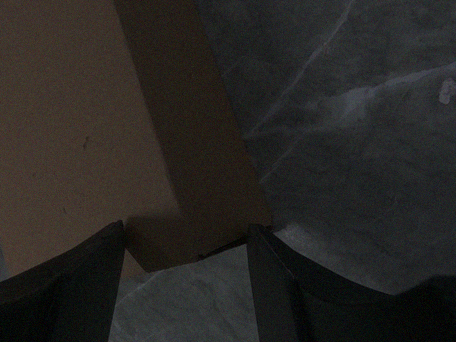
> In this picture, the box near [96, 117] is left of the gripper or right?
left
